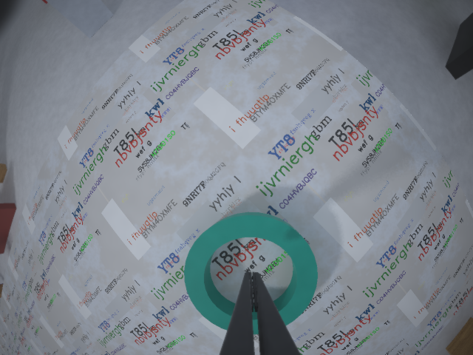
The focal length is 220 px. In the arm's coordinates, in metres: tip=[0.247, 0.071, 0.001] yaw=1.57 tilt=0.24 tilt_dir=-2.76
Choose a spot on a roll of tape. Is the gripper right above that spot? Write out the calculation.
Roll of tape: pixel (250, 228)
Going straight down, the gripper lands at: (253, 254)
Gap right in the picture ~ -0.003 m
Gap up in the picture ~ 0.029 m
Picture right, in the arm's axes = (cos(yaw), sin(yaw)) = (cos(1.57), sin(1.57)) = (0.001, 1.000)
Picture up, in the arm's axes = (-sin(yaw), cos(yaw)) = (-1.000, 0.001)
Move = gap right * picture right + gap up * picture up = -0.003 * (0.001, 1.000) + 0.029 * (-1.000, 0.001) = (-0.029, -0.003) m
New position = tip + move = (0.247, 0.071) + (-0.029, -0.003) = (0.218, 0.068) m
Length of the move = sqrt((-0.029)**2 + (-0.003)**2) = 0.029 m
Lined up (within 0.02 m)? 0.029 >= 0.02, so no
